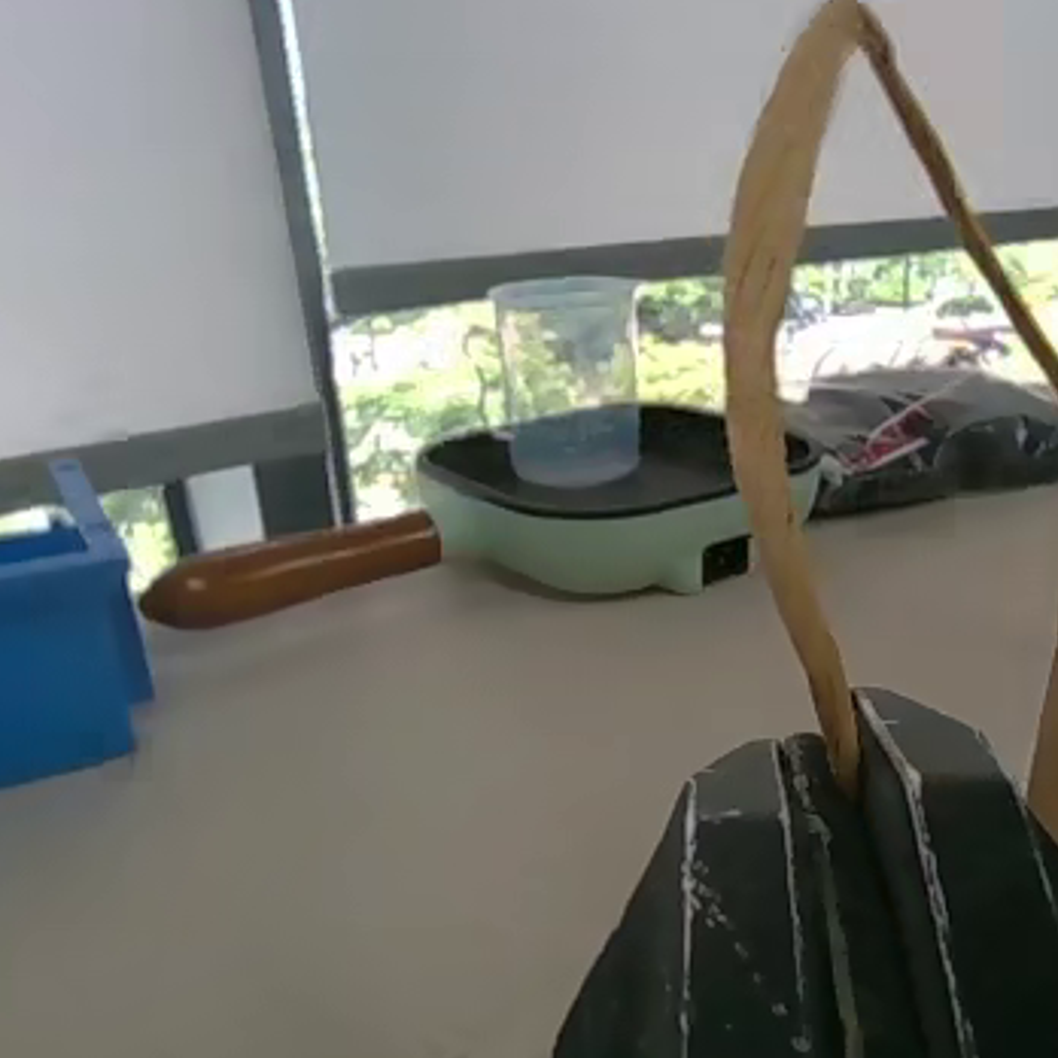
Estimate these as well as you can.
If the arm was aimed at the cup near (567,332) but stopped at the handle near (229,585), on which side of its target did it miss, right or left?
Left
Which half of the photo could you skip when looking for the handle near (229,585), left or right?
Right
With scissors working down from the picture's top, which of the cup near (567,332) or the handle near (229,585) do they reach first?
The cup
